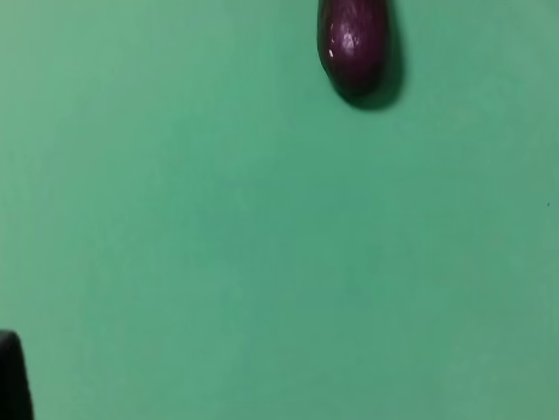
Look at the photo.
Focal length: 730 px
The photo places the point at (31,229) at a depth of 38.1 cm.
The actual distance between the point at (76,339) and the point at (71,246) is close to 5.0 cm.
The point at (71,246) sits 37.7 cm from the camera.
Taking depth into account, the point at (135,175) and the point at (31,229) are 5.9 cm apart.
